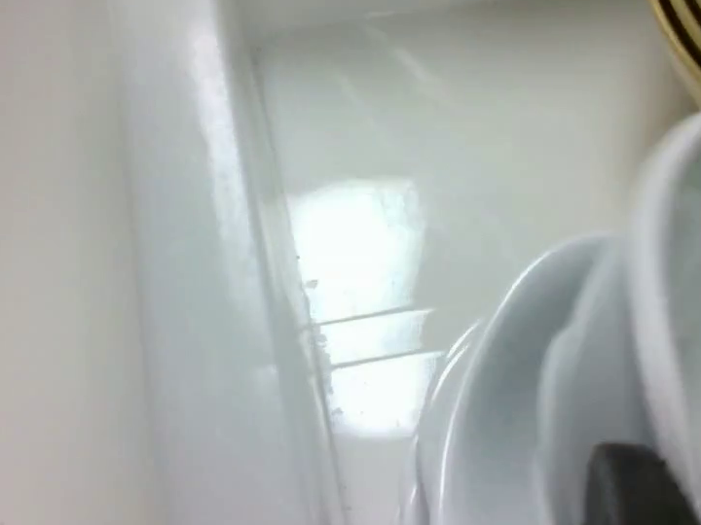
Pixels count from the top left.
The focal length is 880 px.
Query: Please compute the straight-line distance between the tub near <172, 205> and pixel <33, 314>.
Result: about 174mm
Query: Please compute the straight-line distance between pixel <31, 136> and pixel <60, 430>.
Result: about 144mm
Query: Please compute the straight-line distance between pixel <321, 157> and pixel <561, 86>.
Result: about 114mm
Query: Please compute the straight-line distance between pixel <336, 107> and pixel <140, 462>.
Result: about 176mm
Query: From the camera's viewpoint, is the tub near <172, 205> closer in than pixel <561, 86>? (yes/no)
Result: yes
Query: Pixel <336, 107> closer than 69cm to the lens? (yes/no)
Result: yes
